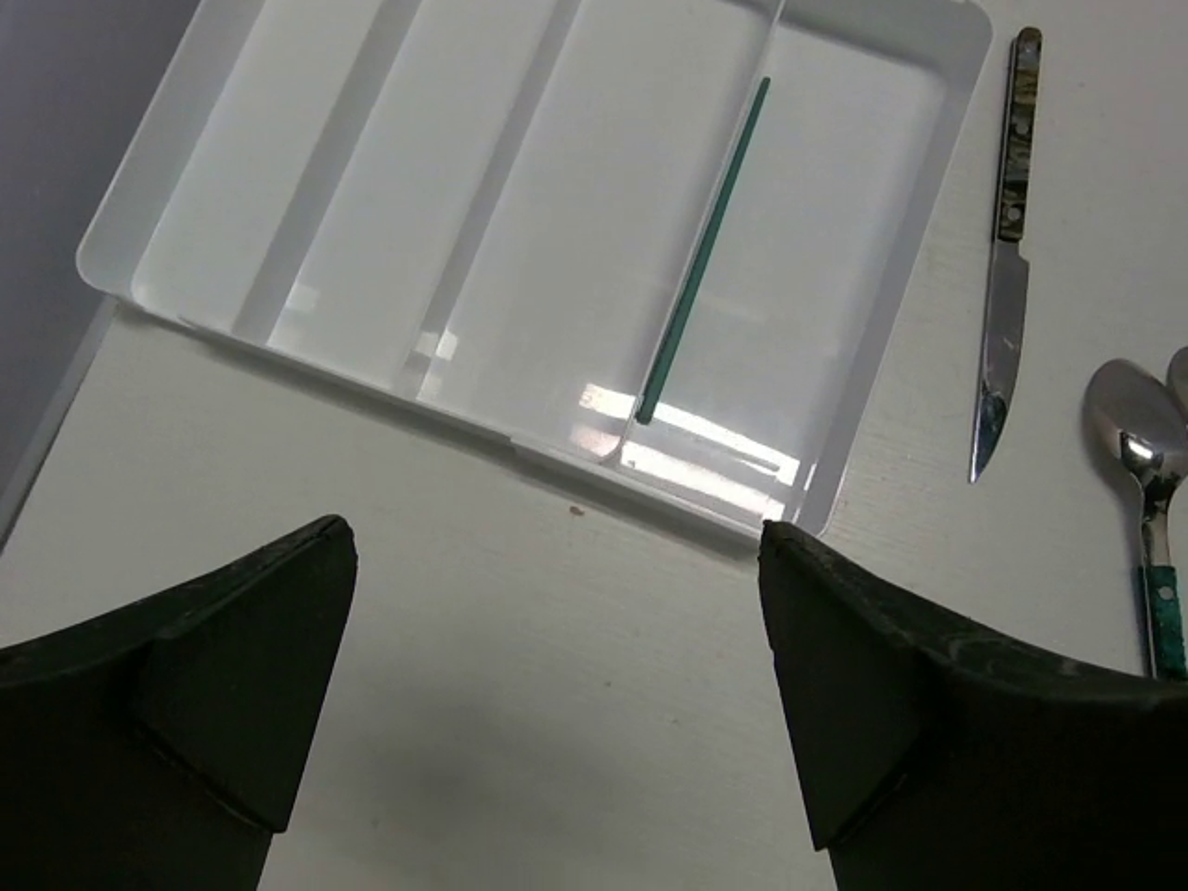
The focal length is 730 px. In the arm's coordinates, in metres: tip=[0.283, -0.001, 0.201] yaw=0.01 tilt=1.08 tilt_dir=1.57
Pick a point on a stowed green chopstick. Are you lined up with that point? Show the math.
Stowed green chopstick: pixel (704, 251)
Where the gripper would land, going straight down: (561, 570)
Error right in the picture ≈ 0.069 m
Error up in the picture ≈ 0.153 m
Picture right, in the arm's axes = (cos(yaw), sin(yaw)) = (cos(0.01), sin(0.01)) = (1.000, 0.010)
Picture up, in the arm's axes = (-sin(yaw), cos(yaw)) = (-0.010, 1.000)
Move = error right × picture right + error up × picture up = 0.069 × (1.000, 0.010) + 0.153 × (-0.010, 1.000) = (0.067, 0.154) m
Target = tip + move = (0.283, -0.001) + (0.067, 0.154) = (0.350, 0.153) m
Distance to move = √(0.067² + 0.154²) = 0.168 m
Lined up (within 0.02 m)? 0.168 ≥ 0.02, so no
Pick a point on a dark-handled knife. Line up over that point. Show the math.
Dark-handled knife: pixel (1001, 279)
Where the gripper would land, going straight down: (561, 570)
Error right in the picture ≈ 0.212 m
Error up in the picture ≈ 0.140 m
Picture right, in the arm's axes = (cos(yaw), sin(yaw)) = (cos(0.01), sin(0.01)) = (1.000, 0.010)
Picture up, in the arm's axes = (-sin(yaw), cos(yaw)) = (-0.010, 1.000)
Move = error right × picture right + error up × picture up = 0.212 × (1.000, 0.010) + 0.140 × (-0.010, 1.000) = (0.211, 0.142) m
Target = tip + move = (0.283, -0.001) + (0.211, 0.142) = (0.494, 0.141) m
Distance to move = √(0.211² + 0.142²) = 0.254 m
Already lined up (within 0.02 m)? 0.254 ≥ 0.02, so no
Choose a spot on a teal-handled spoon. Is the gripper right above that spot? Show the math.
Teal-handled spoon: pixel (1136, 435)
Where the gripper would land, going straight down: (561, 570)
Error right in the picture ≈ 0.265 m
Error up in the picture ≈ 0.061 m
Picture right, in the arm's axes = (cos(yaw), sin(yaw)) = (cos(0.01), sin(0.01)) = (1.000, 0.010)
Picture up, in the arm's axes = (-sin(yaw), cos(yaw)) = (-0.010, 1.000)
Move = error right × picture right + error up × picture up = 0.265 × (1.000, 0.010) + 0.061 × (-0.010, 1.000) = (0.264, 0.064) m
Target = tip + move = (0.283, -0.001) + (0.264, 0.064) = (0.547, 0.063) m
Distance to move = √(0.264² + 0.064²) = 0.272 m
Lined up (within 0.02 m)? 0.272 ≥ 0.02, so no
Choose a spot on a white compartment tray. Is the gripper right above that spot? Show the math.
White compartment tray: pixel (370, 166)
Where the gripper would land, going straight down: (561, 570)
Error right in the picture ≈ -0.098 m
Error up in the picture ≈ 0.200 m
Picture right, in the arm's axes = (cos(yaw), sin(yaw)) = (cos(0.01), sin(0.01)) = (1.000, 0.010)
Picture up, in the arm's axes = (-sin(yaw), cos(yaw)) = (-0.010, 1.000)
Move = error right × picture right + error up × picture up = -0.098 × (1.000, 0.010) + 0.200 × (-0.010, 1.000) = (-0.100, 0.199) m
Target = tip + move = (0.283, -0.001) + (-0.100, 0.199) = (0.183, 0.198) m
Distance to move = √((-0.100)² + 0.199²) = 0.223 m
Lined up (within 0.02 m)? 0.223 ≥ 0.02, so no
